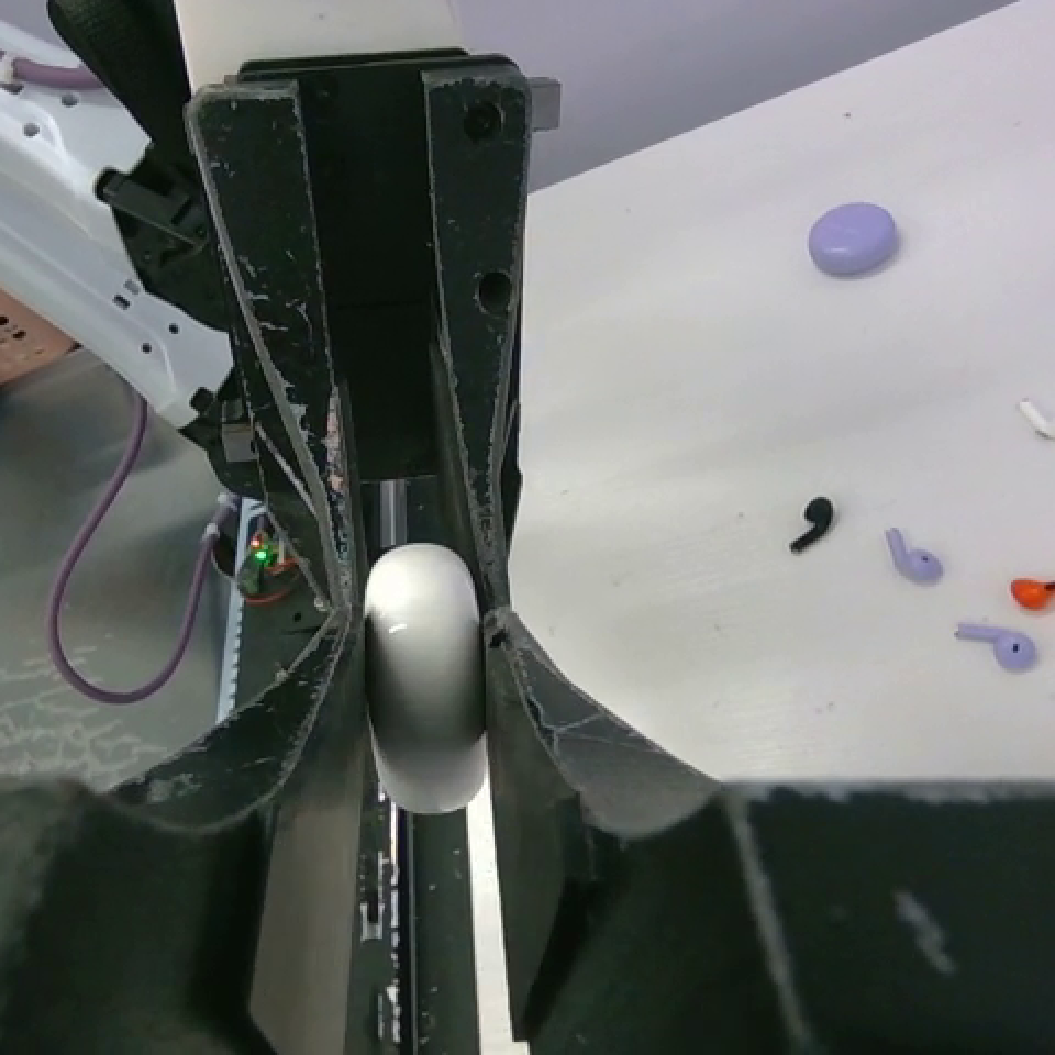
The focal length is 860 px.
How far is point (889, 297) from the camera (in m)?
0.508
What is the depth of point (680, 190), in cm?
62.6
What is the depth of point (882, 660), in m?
0.410
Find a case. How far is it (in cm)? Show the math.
Location: (425, 678)
Edge pixels: (425, 543), (425, 814)
Span in the image = 814 - 543 = 271 px
Physical span: about 4.7 cm
Distance = focal length * physical span / span in the image = 860 * 4.7 / 271 = 14.9 cm
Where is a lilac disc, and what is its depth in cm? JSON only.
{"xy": [853, 234], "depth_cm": 51.9}
